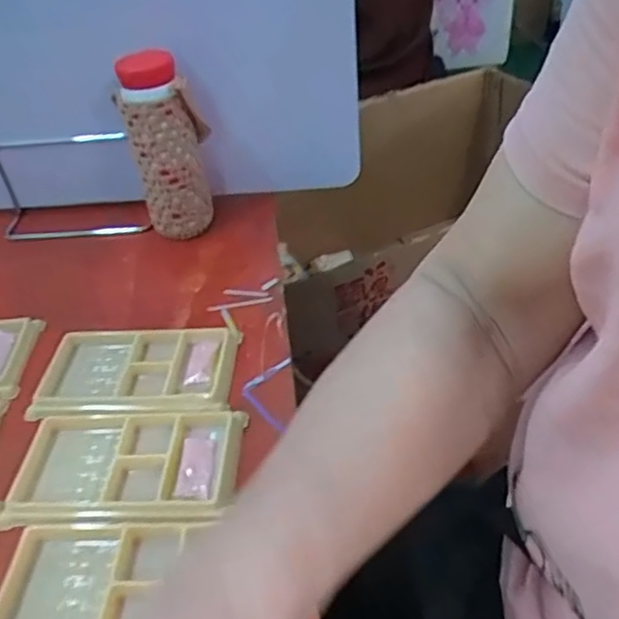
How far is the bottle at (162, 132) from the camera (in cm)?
55.8
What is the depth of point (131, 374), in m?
0.45
